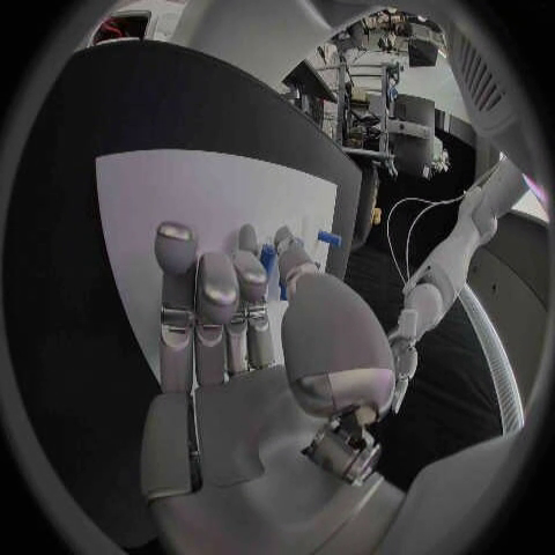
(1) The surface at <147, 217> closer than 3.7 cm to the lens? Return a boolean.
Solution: False
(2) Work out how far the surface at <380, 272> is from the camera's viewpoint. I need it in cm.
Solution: 216.1 cm
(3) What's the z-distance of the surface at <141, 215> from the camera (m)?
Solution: 0.072 m
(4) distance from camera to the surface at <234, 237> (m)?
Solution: 0.135 m
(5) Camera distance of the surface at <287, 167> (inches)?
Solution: 6.6 in
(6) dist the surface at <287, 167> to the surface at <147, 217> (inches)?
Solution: 6.0 in
